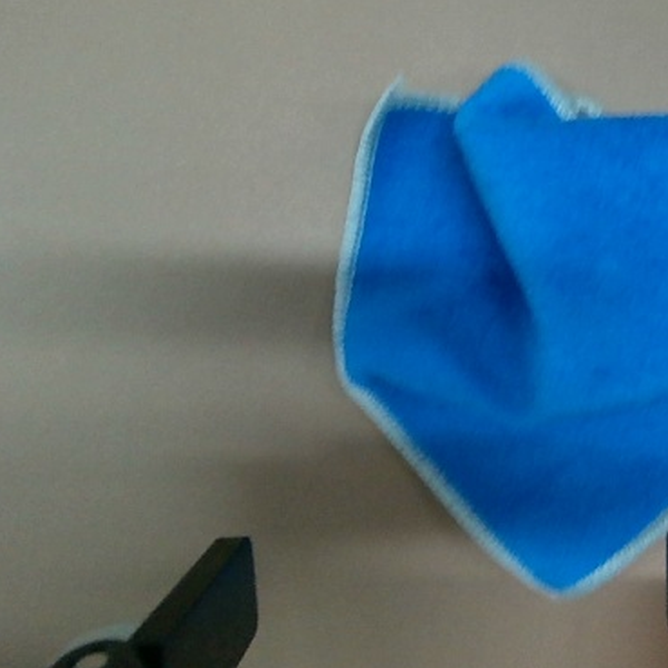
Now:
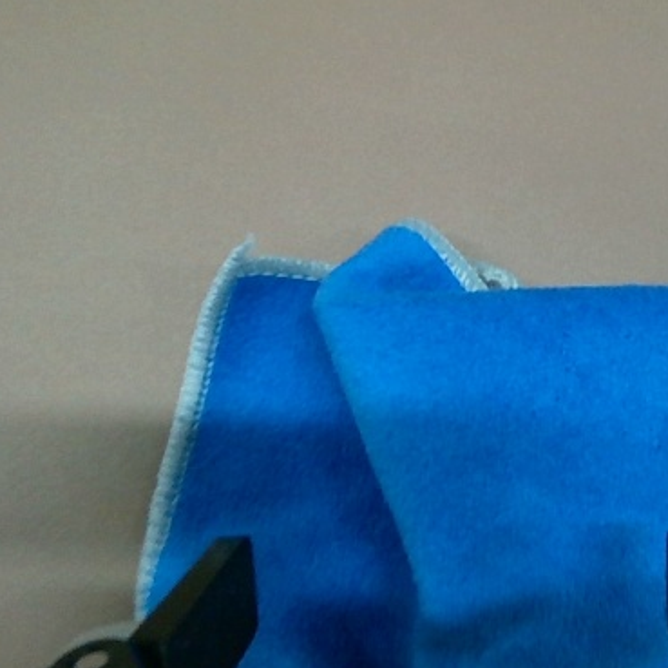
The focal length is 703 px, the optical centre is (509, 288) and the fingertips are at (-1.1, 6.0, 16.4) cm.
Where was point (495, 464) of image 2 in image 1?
[588, 244]
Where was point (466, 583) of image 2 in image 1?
[569, 322]
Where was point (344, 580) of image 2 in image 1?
[476, 328]
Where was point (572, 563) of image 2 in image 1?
[640, 315]
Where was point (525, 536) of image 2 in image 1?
[608, 294]
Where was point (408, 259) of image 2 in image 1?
[517, 94]
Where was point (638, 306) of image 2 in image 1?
out of view
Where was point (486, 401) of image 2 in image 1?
[582, 200]
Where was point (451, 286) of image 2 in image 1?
[551, 116]
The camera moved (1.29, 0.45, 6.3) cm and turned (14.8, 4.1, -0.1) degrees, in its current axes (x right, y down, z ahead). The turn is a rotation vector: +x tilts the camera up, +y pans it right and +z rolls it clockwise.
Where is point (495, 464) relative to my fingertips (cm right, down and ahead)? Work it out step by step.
Match in image 1: (588, 244)
Lens distortion: small
Corrected for the turn = (588, 244) rotated by (-14.8, -4.1, 0.1) degrees = (538, 427)
Shift in x = 538 - 495 = 43 px
Pixels from centre = 538 - 509 = 29 px
Depth = (focal length * move right - pixels from centre * move ahead) / shift = (703 * 1.29 - 29 * 6.3) / 43 = (906.87 - 182.7) / 43 = 724.17 / 43 = 16.8 cm
Right of the camera = (x - centre x) * depth / focal length = (495 - 509) * 16.8 / 703 = -0.3 cm
Down from the camera = (y - centre y) * depth / focal length = (464 - 288) * 16.8 / 703 = 4.2 cm
From the fingertips = (right, down, depth) - fingertips = (-0.3, 4.2, 16.8) - (-1.1, 6.0, 16.4) = (0.8, -1.8, 0.4) cm
Between the fingers? maybe
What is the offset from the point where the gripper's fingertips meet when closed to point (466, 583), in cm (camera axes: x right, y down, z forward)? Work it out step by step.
Match in image 1: (569, 322)
Lens distortion: small
Corrected for the turn = (569, 322) rotated by (-14.8, -4.1, 0.1) degrees = (520, 510)
Shift in y = 510 - 583 = -73 px
Pixels from centre = 510 - 288 = 222 px
Depth = (focal length * move down - pixels from centre * move ahead) / shift = (703 * 0.45 - 222 * 6.3) / (-73) = (316.35 - 1398.6) / (-73) = -1082.25 / (-73) = 14.8 cm
Right of the camera = (x - centre x) * depth / focal length = (466 - 509) * 14.8 / 703 = -0.9 cm
Down from the camera = (y - centre y) * depth / focal length = (583 - 288) * 14.8 / 703 = 6.2 cm
From the fingertips = (right, down, depth) - fingertips = (-0.9, 6.2, 14.8) - (-1.1, 6.0, 16.4) = (0.2, 0.2, -1.6) cm
Between the fingers? yes
